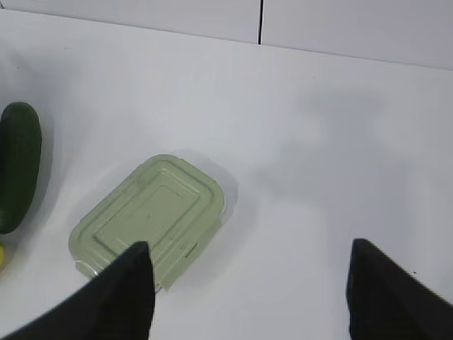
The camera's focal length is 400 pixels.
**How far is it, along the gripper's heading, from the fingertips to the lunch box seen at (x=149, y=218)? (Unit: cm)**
24 centimetres or so.

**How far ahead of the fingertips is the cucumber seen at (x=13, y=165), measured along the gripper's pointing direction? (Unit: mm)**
It's 312 millimetres.

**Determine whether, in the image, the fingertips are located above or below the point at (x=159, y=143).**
The fingertips appear below the point at (x=159, y=143) in the image.

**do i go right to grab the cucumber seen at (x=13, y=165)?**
nope

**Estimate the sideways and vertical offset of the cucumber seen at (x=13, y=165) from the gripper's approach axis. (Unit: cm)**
Aligning the claw with the cucumber seen at (x=13, y=165) in gripper coordinates takes 25 centimetres left and 9 centimetres down.

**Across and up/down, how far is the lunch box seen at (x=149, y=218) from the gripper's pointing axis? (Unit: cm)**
The gripper should go 9 centimetres left and 12 centimetres down.

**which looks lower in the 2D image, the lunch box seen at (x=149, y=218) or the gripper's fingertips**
In the 2D image, the gripper's fingertips appear lower than the lunch box seen at (x=149, y=218).

